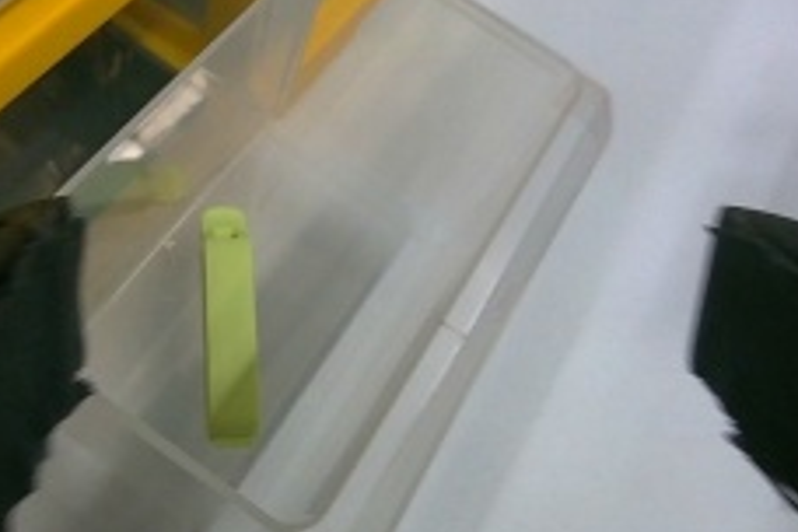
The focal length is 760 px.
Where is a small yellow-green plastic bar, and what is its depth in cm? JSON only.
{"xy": [232, 365], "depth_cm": 19.1}
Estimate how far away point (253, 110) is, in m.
0.225
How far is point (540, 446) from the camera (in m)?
0.236
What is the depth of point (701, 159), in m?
0.302
